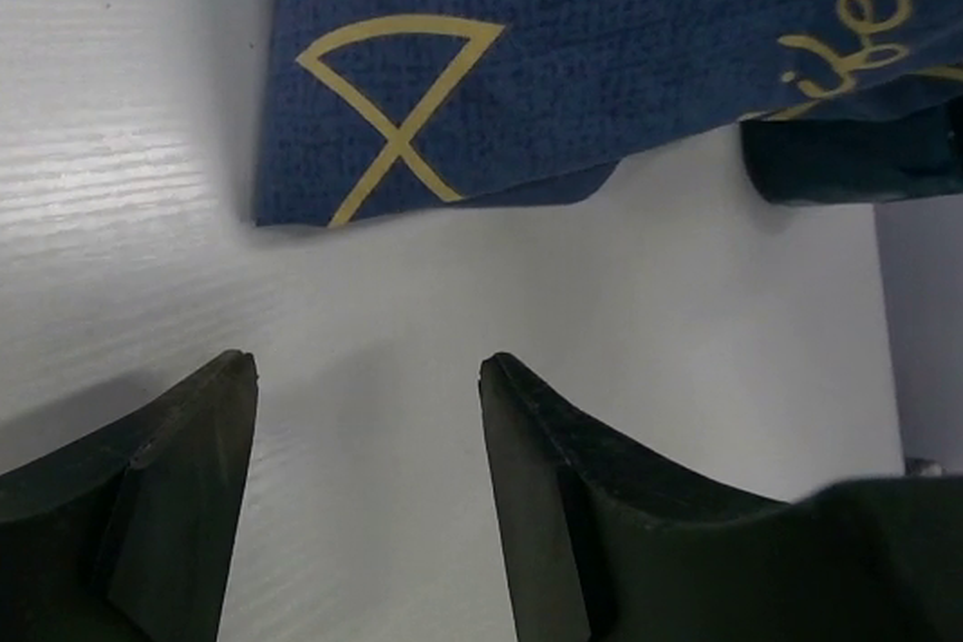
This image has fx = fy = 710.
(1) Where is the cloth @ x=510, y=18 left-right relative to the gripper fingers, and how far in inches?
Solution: 1.2 inches right.
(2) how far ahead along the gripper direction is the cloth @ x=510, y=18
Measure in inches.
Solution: 2.2 inches.
